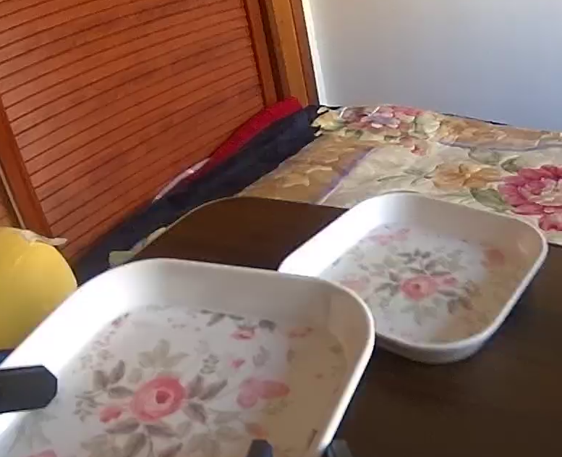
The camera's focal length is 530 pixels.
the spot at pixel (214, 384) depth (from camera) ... 6.9 inches
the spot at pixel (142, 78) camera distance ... 38.6 inches
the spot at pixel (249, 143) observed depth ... 45.5 inches
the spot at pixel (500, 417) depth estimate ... 8.8 inches
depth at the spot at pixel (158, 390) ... 7.0 inches
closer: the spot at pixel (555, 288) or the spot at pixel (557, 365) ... The spot at pixel (557, 365)
